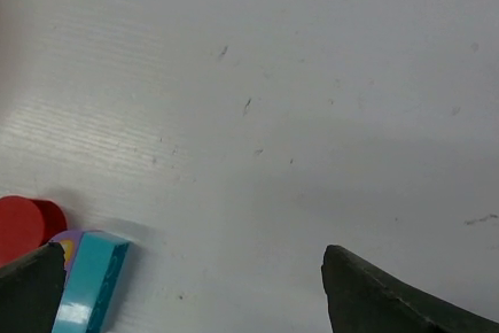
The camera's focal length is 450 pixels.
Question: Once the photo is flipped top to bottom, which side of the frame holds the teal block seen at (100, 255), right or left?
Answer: Left.

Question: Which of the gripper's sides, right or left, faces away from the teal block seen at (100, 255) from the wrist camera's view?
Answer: Right.

